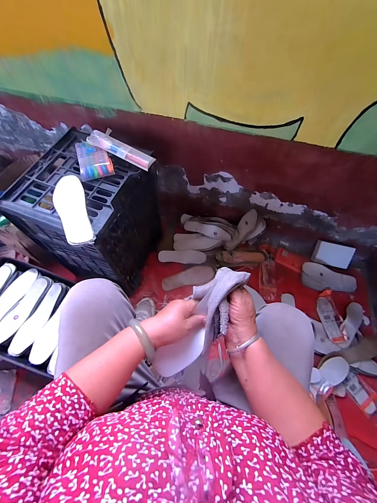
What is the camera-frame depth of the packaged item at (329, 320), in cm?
87.6
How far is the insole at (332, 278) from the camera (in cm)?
94.3
